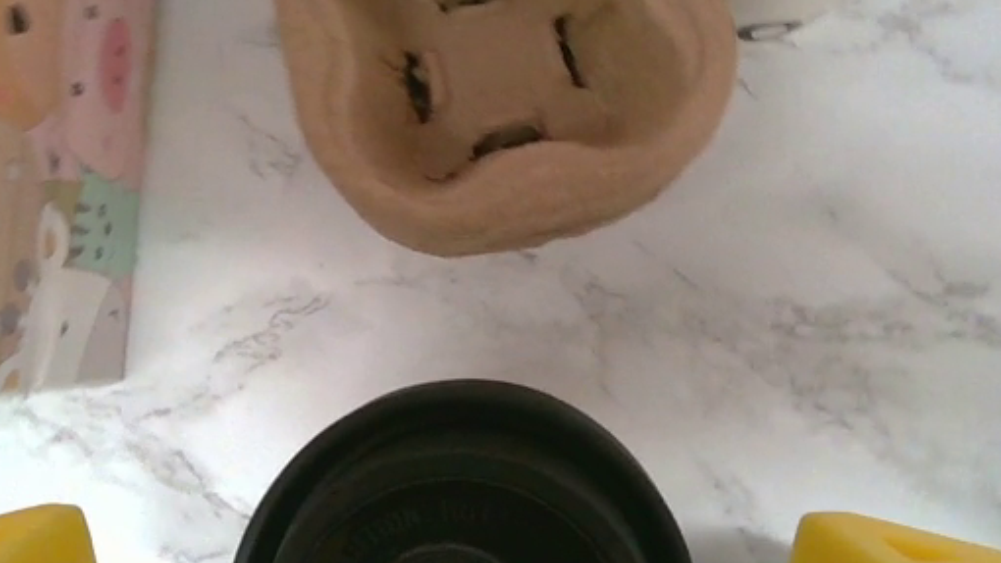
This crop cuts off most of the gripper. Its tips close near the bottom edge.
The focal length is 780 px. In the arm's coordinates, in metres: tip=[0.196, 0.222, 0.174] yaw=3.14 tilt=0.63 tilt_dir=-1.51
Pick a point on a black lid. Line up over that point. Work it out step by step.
Black lid: pixel (466, 552)
Going straight down, the gripper lands at: (453, 497)
Error right in the picture: about 0.002 m
Error up in the picture: about -0.009 m
Picture right, in the arm's axes = (cos(yaw), sin(yaw)) = (cos(3.14), sin(3.14)) = (-1.000, 0.002)
Picture up, in the arm's axes = (-sin(yaw), cos(yaw)) = (-0.002, -1.000)
Move = error right * picture right + error up * picture up = 0.002 * (-1.000, 0.002) + (-0.009) * (-0.002, -1.000) = (-0.002, 0.009) m
Goal = tip + move = (0.196, 0.222) + (-0.002, 0.009) = (0.194, 0.231) m
Length of the move = sqrt((-0.002)^2 + 0.009^2) = 0.009 m
Lined up already (within 0.02 m)? 0.009 < 0.02, so yes
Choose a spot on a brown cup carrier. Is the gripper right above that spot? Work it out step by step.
Brown cup carrier: pixel (505, 22)
Going straight down, the gripper lands at: (453, 497)
Error right in the picture: about 0.013 m
Error up in the picture: about 0.125 m
Picture right, in the arm's axes = (cos(yaw), sin(yaw)) = (cos(3.14), sin(3.14)) = (-1.000, 0.002)
Picture up, in the arm's axes = (-sin(yaw), cos(yaw)) = (-0.002, -1.000)
Move = error right * picture right + error up * picture up = 0.013 * (-1.000, 0.002) + 0.125 * (-0.002, -1.000) = (-0.013, -0.125) m
Goal = tip + move = (0.196, 0.222) + (-0.013, -0.125) = (0.183, 0.097) m
Length of the move = sqrt((-0.013)^2 + (-0.125)^2) = 0.126 m
Lined up (within 0.02 m)? 0.126 >= 0.02, so no
